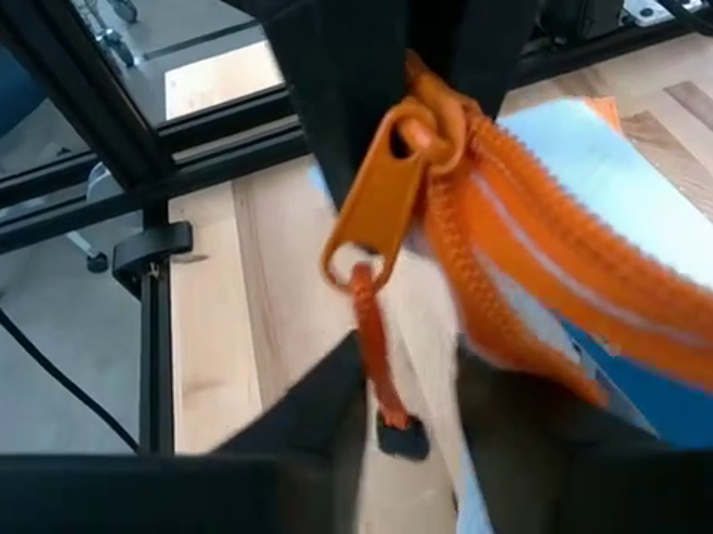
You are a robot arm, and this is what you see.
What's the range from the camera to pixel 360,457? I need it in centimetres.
8.3 centimetres

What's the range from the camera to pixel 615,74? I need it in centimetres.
36.7 centimetres

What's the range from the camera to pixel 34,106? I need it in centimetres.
119.6 centimetres

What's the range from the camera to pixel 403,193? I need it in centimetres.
6.6 centimetres

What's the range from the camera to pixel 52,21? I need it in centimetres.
26.6 centimetres

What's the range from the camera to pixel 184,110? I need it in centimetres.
43.0 centimetres

